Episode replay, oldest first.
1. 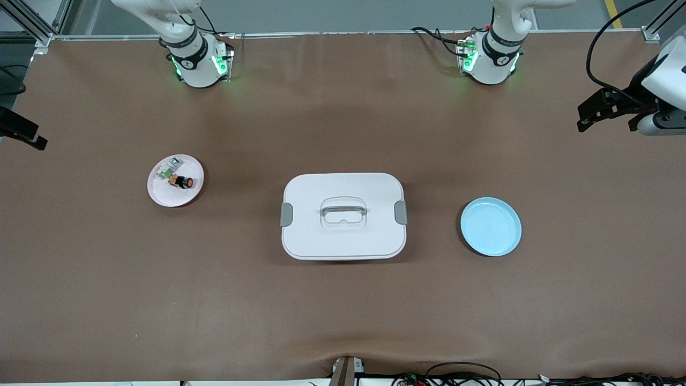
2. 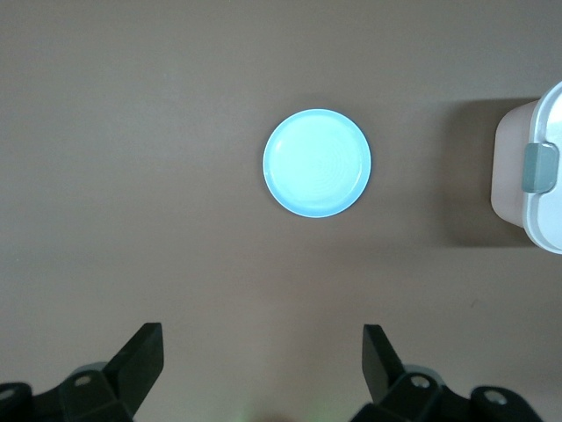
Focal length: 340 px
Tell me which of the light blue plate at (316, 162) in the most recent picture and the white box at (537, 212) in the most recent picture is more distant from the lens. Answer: the light blue plate
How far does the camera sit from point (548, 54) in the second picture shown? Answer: 22.0 inches
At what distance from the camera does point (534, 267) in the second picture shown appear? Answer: 24.3 inches
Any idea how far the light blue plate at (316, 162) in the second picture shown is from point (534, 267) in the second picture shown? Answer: 17.5 inches
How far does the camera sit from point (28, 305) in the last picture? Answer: 26.6 inches
